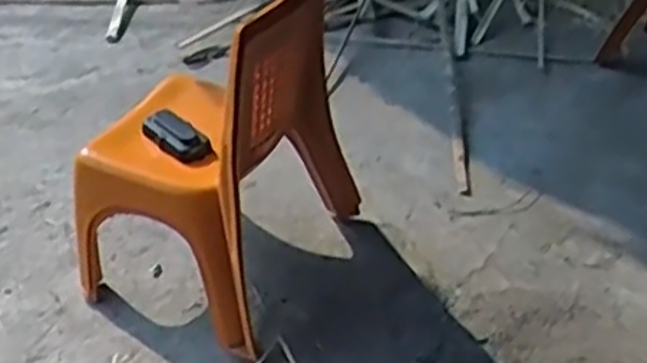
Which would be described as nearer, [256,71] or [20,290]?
[256,71]

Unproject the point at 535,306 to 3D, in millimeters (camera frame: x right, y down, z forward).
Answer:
(324, 190, 1333)

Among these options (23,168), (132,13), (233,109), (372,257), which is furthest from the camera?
(132,13)

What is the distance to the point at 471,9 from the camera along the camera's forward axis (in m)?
2.78

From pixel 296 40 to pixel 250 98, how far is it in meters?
0.15

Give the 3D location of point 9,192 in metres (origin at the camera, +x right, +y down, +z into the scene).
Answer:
(-0.563, 0.021, 1.552)

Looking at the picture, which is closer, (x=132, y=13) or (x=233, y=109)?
(x=233, y=109)

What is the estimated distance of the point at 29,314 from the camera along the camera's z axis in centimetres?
126.1

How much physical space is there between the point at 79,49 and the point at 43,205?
814 mm

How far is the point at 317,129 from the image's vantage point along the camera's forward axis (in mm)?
1387

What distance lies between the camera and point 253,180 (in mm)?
1578

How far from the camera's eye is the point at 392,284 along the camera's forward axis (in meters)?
1.32

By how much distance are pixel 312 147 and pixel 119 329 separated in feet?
1.35

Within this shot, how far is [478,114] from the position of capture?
199.7 cm

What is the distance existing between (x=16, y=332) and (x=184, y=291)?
0.802 feet

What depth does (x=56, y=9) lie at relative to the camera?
2.55m

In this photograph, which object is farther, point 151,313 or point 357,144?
point 357,144

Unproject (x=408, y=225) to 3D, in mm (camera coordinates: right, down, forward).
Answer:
(144, 75, 1480)

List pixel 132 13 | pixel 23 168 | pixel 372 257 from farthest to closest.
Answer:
pixel 132 13 → pixel 23 168 → pixel 372 257

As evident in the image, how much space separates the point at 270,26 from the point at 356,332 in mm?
435

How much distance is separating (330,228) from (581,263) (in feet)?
1.44

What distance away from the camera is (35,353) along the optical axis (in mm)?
1189

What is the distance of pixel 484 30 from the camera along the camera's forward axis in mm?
2630
